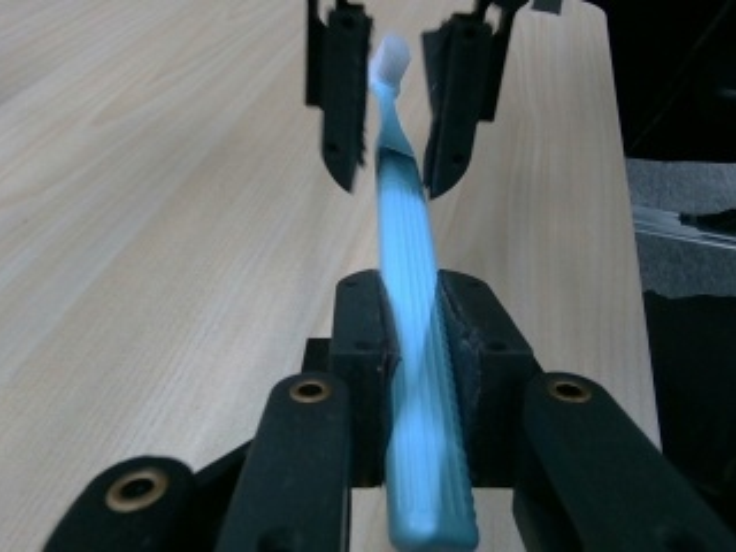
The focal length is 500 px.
distance to pixel (88, 106) minus distance to pixel (327, 307) = 8.5 cm.
distance to pixel (491, 221) minus distance to pixel (164, 341) = 4.5 cm.
distance to pixel (573, 65) minus distance to pixel (74, 376) = 15.7 cm.
camera-to-pixel (238, 313) distance = 17.1 cm.
